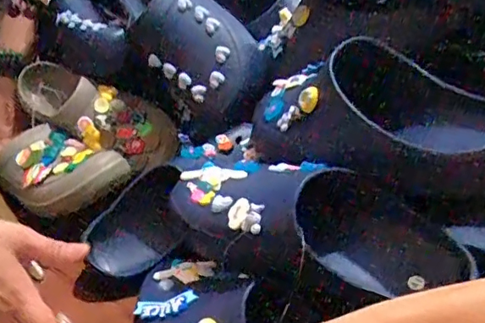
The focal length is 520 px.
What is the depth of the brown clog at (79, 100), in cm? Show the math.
Edge pixels: (19, 75), (175, 154)
Actual span ~ 25.3 cm
Span in the image = sqrt((175 - 19)**2 + (154 - 75)**2) = 175 px
Depth = focal length * actual span / span in the image = 520 * 25.3 / 175 = 75.2 cm
